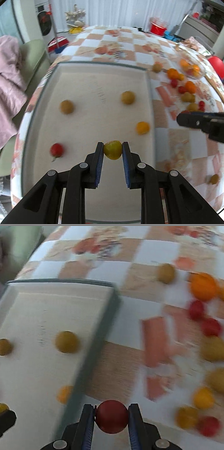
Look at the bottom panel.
1. Q: distance between pixel (175, 260) and pixel (72, 329) in centimeters?
17.8 cm
2. Which is closer: the red fruit at (112, 416), pixel (90, 267)?
the red fruit at (112, 416)
3. What's the distance from my viewpoint to pixel (160, 270) in centimeters?
21.2 cm
